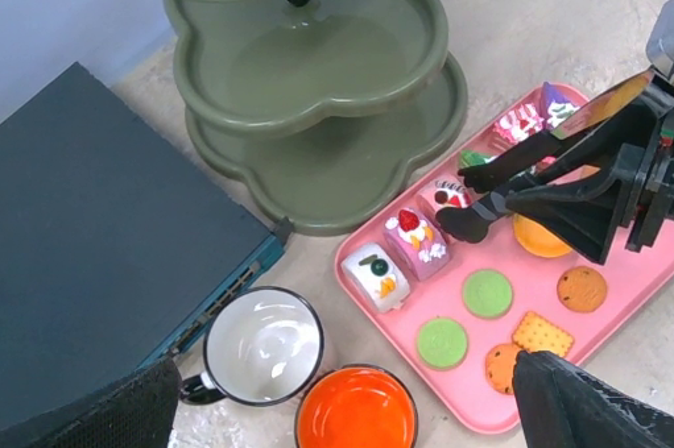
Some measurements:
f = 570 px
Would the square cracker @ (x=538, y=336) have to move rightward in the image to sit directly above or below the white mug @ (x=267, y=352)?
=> no
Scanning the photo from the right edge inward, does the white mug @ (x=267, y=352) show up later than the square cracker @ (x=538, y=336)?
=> yes
